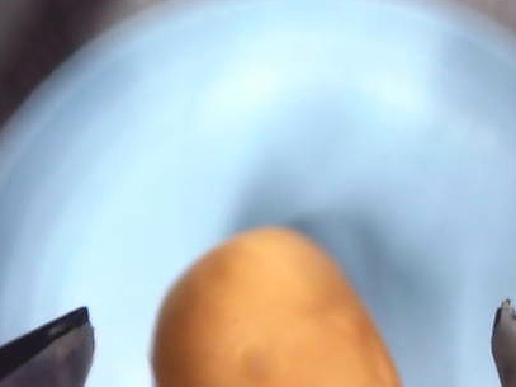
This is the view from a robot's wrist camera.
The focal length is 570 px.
[request] how much to move the arm left or right and up or down so it lines up with the plate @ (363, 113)
Answer in centimeters.
[reply] Approximately 2.3cm right and 3.5cm up.
[request] Would a 10cm advance of the TCP along its approach vector fall short of the plate?
[reply] no
[request] How far from the camera would you say the orange-brown potato is, in centimeters?
[reply] Close to 12.6cm.
[request] Estimate how far the orange-brown potato sits to the left or right of the gripper tips. Answer in centimeters.
[reply] About 0.4cm left, I think.
